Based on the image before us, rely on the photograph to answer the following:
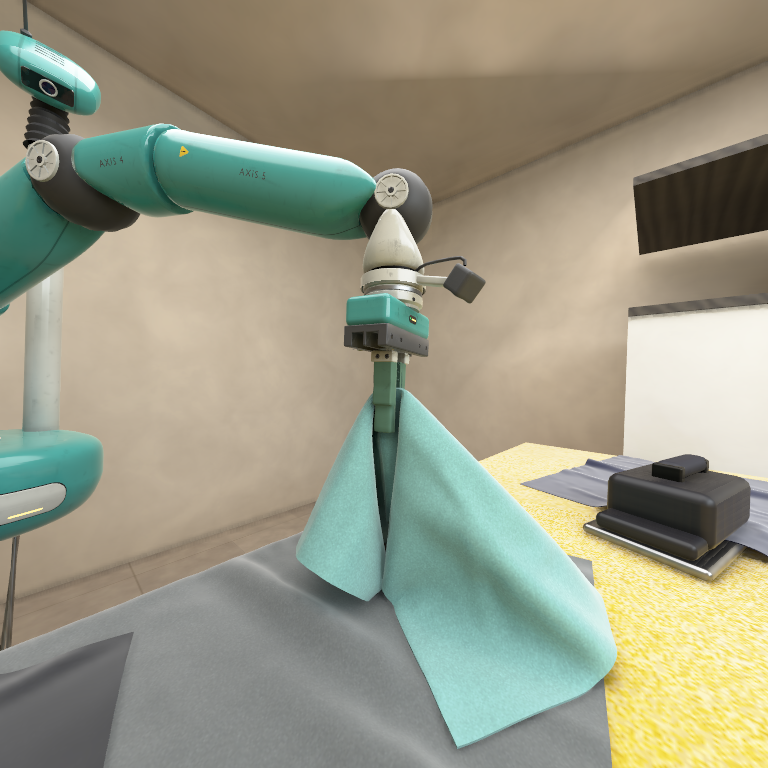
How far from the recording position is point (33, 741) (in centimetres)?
17.7

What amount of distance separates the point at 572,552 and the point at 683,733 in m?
0.219

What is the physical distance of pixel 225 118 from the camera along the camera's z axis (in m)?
1.776

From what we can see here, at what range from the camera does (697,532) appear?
15.24 inches

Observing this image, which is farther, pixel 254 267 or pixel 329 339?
pixel 329 339

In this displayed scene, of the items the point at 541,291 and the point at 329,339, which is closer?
the point at 541,291

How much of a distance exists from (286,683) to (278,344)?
6.827 ft

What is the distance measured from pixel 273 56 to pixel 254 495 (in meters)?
2.393

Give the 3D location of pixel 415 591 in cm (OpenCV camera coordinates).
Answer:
(3.0, 19.9, 29.0)

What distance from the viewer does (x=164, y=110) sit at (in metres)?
1.599

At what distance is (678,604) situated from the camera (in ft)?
1.023

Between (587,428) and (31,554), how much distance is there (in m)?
2.808

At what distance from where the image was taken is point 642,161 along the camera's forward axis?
1.656 metres

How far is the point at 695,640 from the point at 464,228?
2.559 metres

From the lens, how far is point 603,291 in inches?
69.30

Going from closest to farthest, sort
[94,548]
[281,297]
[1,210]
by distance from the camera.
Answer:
[1,210] < [94,548] < [281,297]

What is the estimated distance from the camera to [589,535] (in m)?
0.453

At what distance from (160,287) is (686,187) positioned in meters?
2.324

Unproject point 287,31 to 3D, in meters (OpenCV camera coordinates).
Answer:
(-0.422, -1.542, 1.322)

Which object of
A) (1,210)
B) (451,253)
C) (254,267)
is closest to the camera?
(1,210)

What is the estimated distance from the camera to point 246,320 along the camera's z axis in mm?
1951

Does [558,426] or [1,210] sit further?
[558,426]

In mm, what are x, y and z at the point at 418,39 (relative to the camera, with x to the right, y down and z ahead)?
(152, -1523, 1336)
